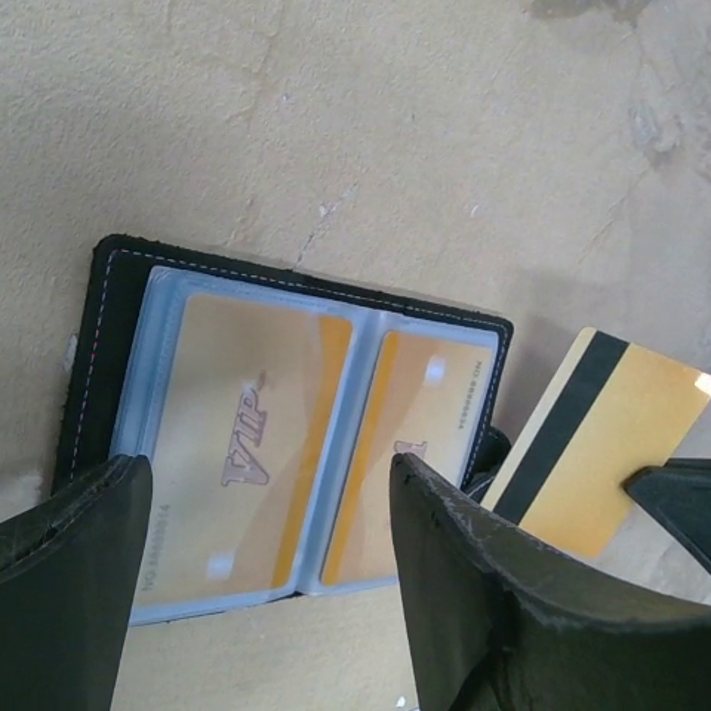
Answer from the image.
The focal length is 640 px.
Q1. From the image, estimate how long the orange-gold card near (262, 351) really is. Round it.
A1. Approx. 9 centimetres.

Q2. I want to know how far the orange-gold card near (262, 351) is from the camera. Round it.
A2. Approx. 17 centimetres.

